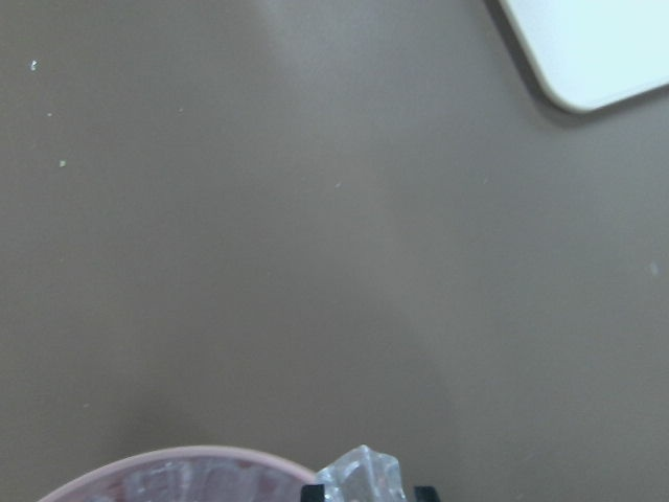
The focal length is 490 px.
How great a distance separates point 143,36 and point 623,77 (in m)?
0.385

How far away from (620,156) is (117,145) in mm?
384

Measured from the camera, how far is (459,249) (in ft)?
1.149

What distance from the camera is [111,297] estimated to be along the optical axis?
298 mm

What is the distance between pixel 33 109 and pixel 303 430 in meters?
0.269

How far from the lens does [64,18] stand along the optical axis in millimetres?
331

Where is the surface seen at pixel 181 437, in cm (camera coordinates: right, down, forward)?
(-9.1, 11.0, 28.9)

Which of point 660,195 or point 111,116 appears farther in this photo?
point 660,195

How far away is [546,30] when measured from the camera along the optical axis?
0.406 metres

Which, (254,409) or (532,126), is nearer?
(254,409)

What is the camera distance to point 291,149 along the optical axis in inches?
13.46

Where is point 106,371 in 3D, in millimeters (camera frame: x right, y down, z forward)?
(-136, 71, 288)

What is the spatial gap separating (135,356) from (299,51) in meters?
0.241

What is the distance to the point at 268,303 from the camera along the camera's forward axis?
31.6cm

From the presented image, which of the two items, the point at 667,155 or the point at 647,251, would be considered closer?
the point at 647,251

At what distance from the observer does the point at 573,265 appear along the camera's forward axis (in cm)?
36.5

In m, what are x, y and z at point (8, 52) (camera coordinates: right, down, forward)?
(-0.215, -0.132, 0.318)

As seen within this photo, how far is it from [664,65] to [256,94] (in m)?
0.357

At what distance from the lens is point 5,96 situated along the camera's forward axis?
12.27 inches

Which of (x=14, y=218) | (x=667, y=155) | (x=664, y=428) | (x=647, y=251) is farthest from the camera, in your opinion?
(x=667, y=155)

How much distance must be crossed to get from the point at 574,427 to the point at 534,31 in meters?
0.312

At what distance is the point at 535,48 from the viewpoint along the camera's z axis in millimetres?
399

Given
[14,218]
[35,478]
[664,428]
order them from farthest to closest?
1. [664,428]
2. [14,218]
3. [35,478]
